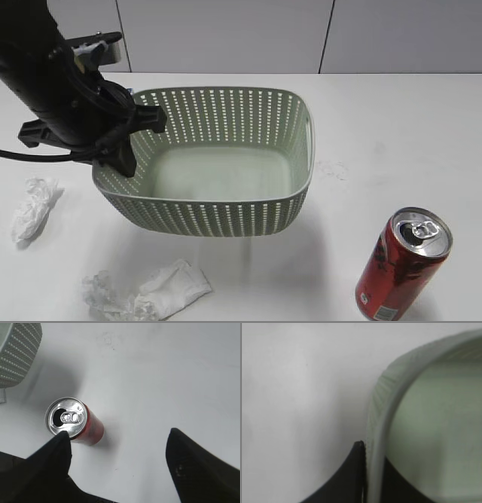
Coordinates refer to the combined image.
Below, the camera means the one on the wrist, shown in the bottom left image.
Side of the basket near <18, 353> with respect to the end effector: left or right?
left
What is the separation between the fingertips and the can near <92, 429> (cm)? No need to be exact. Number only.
15
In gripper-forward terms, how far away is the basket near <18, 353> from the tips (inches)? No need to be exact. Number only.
7
